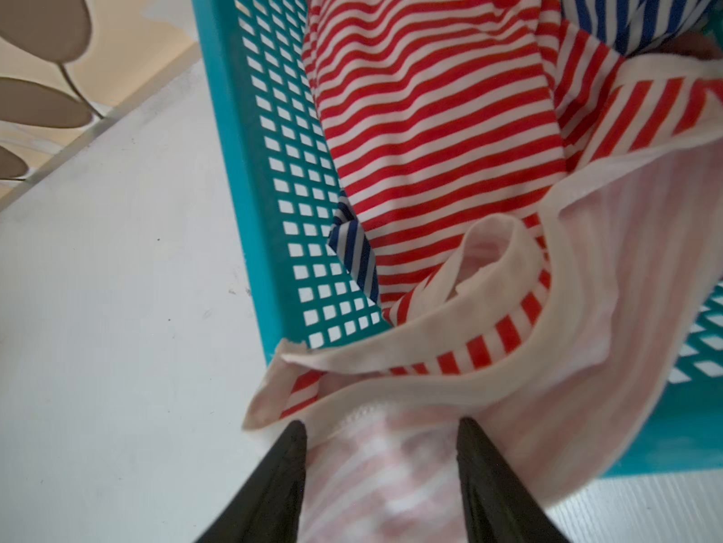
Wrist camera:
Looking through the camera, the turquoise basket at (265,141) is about 5.9 in away.
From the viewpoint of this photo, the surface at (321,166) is 7.1 in away.
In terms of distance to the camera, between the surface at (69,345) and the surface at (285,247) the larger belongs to the surface at (69,345).
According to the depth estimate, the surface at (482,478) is 2.5 in from the camera.
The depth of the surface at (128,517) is 12.7 in.
